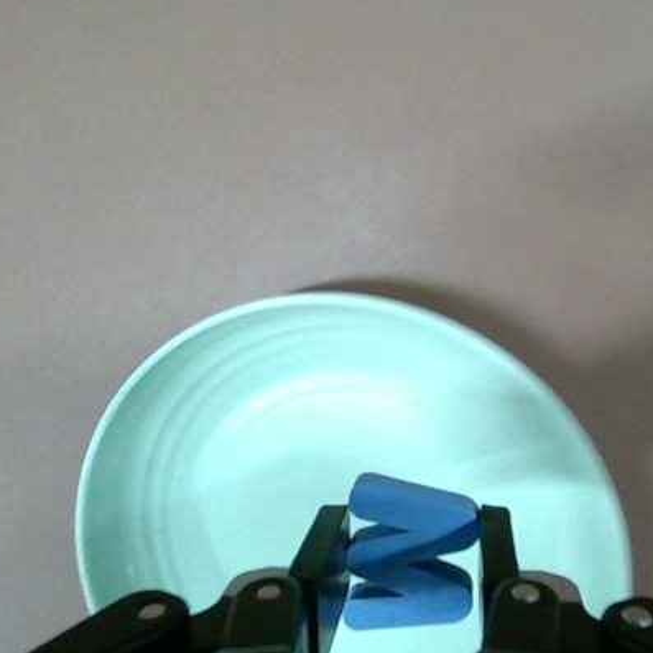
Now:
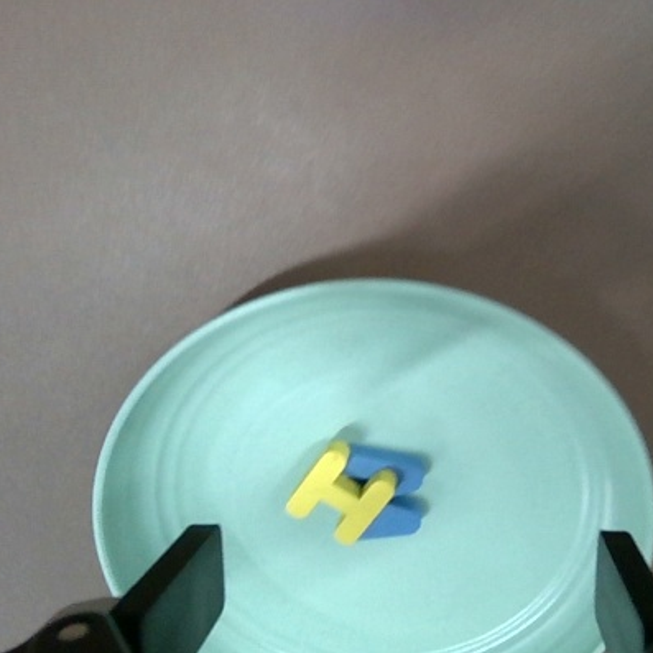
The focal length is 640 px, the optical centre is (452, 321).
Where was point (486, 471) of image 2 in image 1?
hidden
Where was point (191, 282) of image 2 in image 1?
[228, 276]
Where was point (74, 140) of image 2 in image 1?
[163, 132]
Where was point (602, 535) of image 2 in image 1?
on the gripper
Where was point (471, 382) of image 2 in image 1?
[463, 428]
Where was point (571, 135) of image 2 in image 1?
[604, 208]
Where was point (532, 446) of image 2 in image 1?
[512, 510]
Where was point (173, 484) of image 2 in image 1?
[162, 464]
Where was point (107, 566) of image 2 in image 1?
[79, 526]
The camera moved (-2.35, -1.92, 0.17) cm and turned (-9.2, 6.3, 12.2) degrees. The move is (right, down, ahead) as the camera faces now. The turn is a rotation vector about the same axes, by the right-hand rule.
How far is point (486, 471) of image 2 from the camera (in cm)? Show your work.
Match in image 1: hidden, so can't triangulate
Estimated depth ≈ 24.1 cm
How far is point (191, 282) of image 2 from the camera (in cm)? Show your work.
Match in image 1: (228, 276)
Lens distortion: small
Without the rotation = (228, 276) rotated by (9.2, -6.3, -12.2) degrees = (125, 227)
Disparity in x = 125 − 191 = -66 px
Pixels from centre = 125 − 452 = -327 px
Depth = (focal length × move right − pixels from centre × move ahead) ÷ disparity = (640 × (-2.35) − (-327) × 0.17) ÷ (-66) = (-1504 − (-55.59)) ÷ (-66) = -1448.41 ÷ (-66) = 21.9 cm
